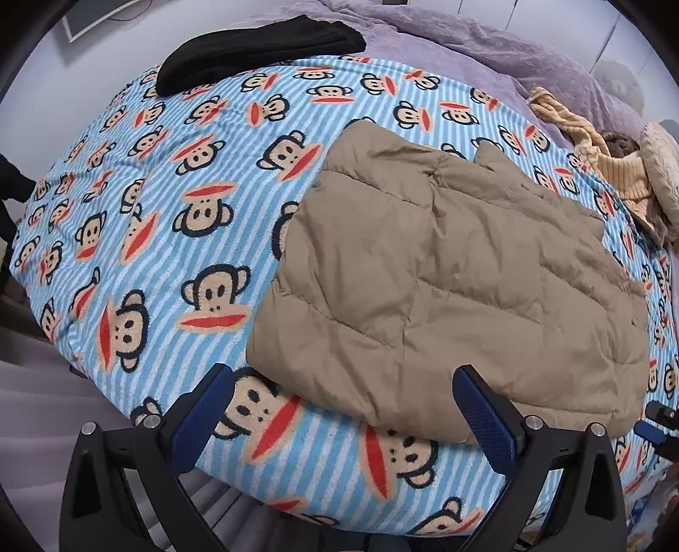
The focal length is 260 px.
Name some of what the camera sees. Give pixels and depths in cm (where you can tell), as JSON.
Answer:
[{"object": "black garment", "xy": [259, 47]}, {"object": "tan quilted jacket", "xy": [446, 276], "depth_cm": 19.6}, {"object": "bed", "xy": [178, 272], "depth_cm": 23.3}, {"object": "lilac blanket", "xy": [488, 47]}]

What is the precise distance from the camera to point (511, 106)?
432mm

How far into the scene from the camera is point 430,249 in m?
0.200

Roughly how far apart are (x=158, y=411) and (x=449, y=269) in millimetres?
275

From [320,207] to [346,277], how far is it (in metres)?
0.062

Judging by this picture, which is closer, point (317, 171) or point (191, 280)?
point (191, 280)

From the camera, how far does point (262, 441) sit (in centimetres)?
17.8

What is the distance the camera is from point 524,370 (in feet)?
0.563

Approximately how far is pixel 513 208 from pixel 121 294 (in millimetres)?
409

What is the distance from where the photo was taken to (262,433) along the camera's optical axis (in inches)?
7.12

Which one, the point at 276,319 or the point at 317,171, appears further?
the point at 317,171

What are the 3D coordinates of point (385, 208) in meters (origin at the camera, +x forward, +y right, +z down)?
(0.205, 0.035, -0.067)

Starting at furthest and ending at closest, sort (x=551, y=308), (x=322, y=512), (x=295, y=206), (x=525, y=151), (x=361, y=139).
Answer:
(x=525, y=151) → (x=295, y=206) → (x=361, y=139) → (x=551, y=308) → (x=322, y=512)

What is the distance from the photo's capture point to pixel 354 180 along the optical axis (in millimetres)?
211

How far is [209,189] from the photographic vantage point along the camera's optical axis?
26.8 cm

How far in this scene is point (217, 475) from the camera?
15.9 cm

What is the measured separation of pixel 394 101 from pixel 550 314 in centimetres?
40.4

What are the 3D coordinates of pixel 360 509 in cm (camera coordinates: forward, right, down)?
(16.0, 1.5, 18.0)
